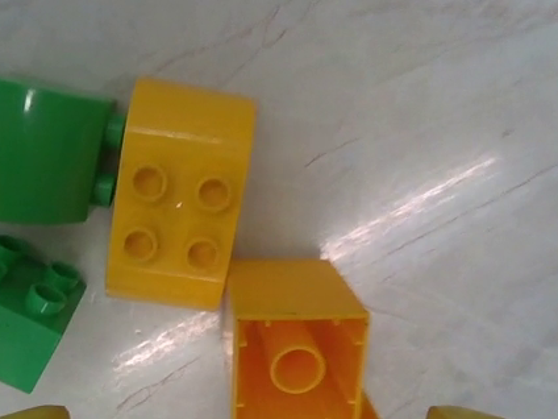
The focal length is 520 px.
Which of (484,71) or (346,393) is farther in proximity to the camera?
(484,71)

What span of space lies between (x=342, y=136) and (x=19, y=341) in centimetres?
10.3

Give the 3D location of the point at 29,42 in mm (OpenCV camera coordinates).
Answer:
(-65, -44, 133)

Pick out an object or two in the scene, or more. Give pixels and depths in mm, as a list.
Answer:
- upside-down orange lego (298, 363): 130 mm

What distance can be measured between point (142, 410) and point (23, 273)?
6.2 cm

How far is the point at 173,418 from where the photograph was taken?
166mm

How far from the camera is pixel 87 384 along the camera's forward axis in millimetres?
158

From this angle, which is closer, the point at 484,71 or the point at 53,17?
the point at 53,17

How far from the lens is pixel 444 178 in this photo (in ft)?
0.529

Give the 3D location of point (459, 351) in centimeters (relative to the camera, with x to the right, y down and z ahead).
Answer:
(6.2, 4.8, 17.8)

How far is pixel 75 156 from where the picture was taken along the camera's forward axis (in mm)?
123

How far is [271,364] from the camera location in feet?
0.401

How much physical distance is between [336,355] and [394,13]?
3.71 inches

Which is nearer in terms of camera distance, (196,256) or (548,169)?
(196,256)

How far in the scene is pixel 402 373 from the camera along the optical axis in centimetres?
17.6

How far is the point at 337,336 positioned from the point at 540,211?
0.082 m

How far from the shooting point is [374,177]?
0.158m

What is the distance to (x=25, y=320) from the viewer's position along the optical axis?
119 mm
